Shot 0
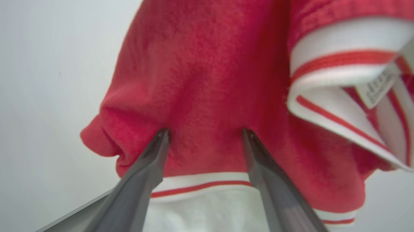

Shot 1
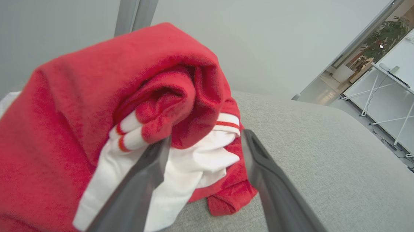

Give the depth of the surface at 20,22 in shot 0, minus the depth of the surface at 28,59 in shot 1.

-6.2 centimeters

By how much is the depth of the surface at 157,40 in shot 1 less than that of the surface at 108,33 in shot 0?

38.5 centimeters

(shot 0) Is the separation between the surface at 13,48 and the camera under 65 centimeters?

Yes

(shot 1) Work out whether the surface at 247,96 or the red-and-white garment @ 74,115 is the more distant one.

The surface at 247,96

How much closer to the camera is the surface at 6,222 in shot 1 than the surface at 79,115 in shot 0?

39.5 centimeters

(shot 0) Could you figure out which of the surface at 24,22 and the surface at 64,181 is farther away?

The surface at 64,181

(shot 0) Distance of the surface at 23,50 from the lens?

33.7 centimeters

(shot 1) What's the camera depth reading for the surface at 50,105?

8.0 centimeters

